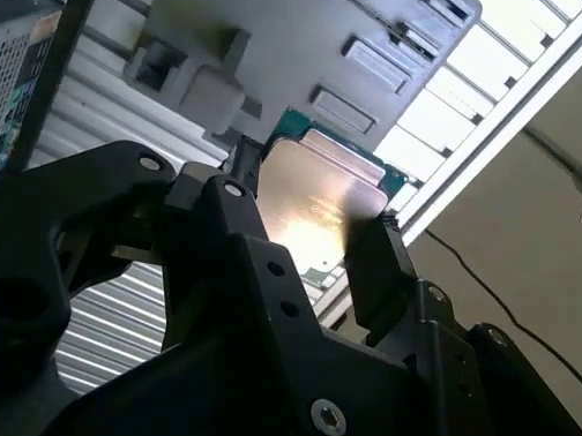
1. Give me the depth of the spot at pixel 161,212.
approx. 10.1 centimetres
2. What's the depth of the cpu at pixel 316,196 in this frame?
approx. 14.3 centimetres
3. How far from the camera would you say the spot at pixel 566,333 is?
approx. 172.4 centimetres
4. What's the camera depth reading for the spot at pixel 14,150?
approx. 39.3 centimetres
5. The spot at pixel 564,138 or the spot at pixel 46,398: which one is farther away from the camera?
the spot at pixel 564,138
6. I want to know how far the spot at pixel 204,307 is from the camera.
approx. 8.8 centimetres
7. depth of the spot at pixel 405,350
approx. 10.0 centimetres
